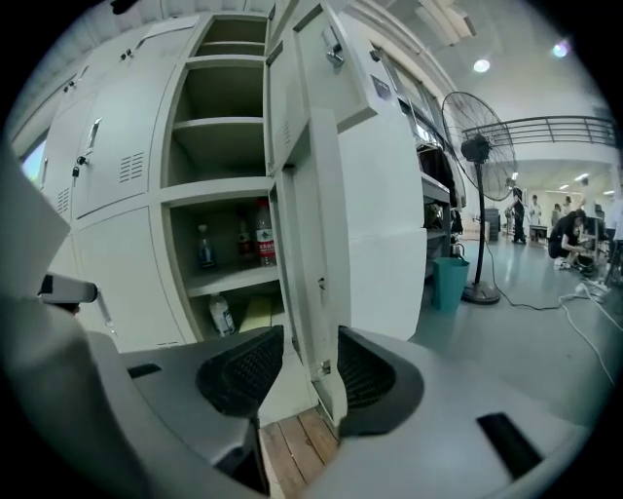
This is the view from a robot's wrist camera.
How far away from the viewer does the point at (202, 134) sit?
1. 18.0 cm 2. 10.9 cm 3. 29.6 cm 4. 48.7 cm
3. 29.6 cm
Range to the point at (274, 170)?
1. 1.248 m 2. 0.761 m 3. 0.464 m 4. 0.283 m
4. 0.283 m
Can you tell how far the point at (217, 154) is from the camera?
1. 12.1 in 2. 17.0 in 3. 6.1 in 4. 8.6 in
2. 17.0 in
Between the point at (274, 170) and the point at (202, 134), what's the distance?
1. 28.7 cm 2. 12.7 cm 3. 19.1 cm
1. 28.7 cm
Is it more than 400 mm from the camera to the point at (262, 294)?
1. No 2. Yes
2. Yes
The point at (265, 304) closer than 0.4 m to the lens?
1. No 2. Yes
1. No
